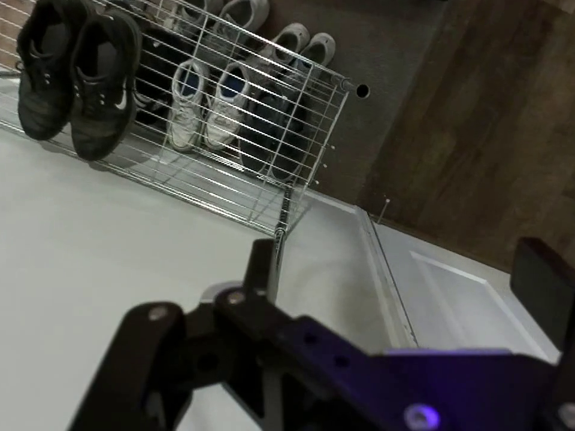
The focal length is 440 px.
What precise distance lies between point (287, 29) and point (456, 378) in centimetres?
149.3

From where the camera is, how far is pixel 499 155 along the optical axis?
5.267 feet

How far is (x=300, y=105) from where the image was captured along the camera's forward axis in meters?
1.382

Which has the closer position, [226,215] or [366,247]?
[226,215]

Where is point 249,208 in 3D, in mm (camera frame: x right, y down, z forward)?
(-106, -21, 1254)

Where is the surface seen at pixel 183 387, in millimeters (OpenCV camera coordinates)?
(-27, 45, 118)

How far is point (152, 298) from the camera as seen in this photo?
725 mm

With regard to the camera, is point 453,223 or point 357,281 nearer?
point 357,281

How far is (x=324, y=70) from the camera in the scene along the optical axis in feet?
4.625

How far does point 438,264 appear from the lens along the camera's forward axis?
147.4 cm

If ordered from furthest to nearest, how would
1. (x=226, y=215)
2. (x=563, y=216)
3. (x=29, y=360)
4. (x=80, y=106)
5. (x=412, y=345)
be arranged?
(x=563, y=216)
(x=226, y=215)
(x=80, y=106)
(x=412, y=345)
(x=29, y=360)

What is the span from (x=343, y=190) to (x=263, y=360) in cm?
161.7

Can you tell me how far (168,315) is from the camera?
0.357 feet

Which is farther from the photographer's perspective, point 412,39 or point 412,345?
point 412,39

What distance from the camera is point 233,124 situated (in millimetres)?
1410

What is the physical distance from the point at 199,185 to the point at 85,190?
334mm

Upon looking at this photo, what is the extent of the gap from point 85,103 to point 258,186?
64.3 cm

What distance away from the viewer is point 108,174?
3.719 ft

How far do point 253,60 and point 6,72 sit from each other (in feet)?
2.816

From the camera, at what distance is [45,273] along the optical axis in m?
0.693

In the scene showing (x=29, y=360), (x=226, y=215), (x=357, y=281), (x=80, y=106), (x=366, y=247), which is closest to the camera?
(x=29, y=360)

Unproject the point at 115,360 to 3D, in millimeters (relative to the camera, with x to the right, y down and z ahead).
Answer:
(-36, 31, 95)

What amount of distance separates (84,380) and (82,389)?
14 mm
